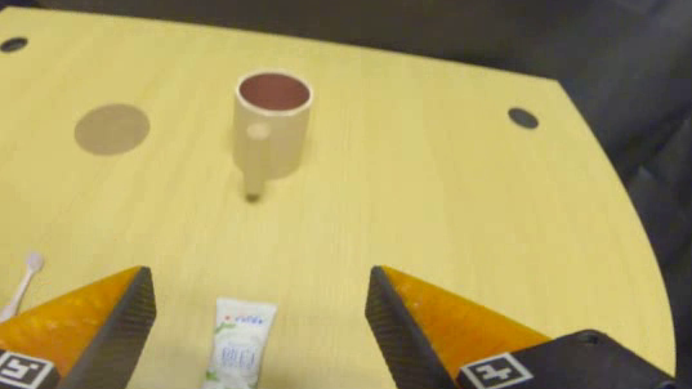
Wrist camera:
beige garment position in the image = Not in view.
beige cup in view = Yep.
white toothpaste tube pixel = [232, 375]
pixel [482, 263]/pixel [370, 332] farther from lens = Pixel [482, 263].
